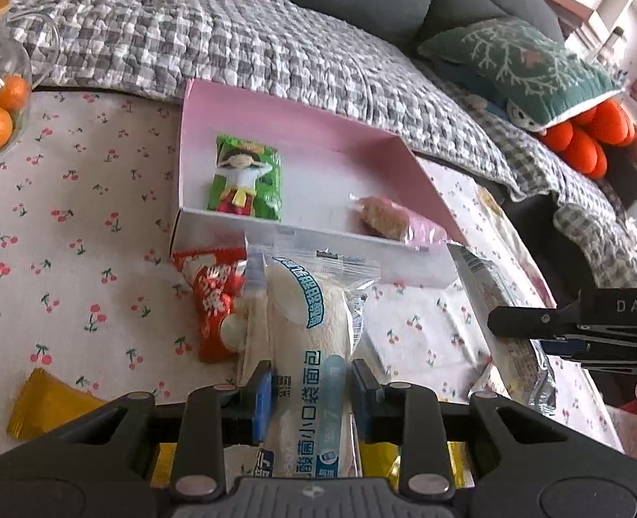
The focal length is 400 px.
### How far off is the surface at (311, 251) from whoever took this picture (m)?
0.258 m.

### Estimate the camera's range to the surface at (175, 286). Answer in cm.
23.9 cm.

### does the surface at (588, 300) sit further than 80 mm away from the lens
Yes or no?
Yes.

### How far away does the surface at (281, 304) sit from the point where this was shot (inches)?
5.6 in.

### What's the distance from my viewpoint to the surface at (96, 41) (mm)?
308 mm.

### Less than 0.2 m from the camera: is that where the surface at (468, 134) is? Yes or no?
No.

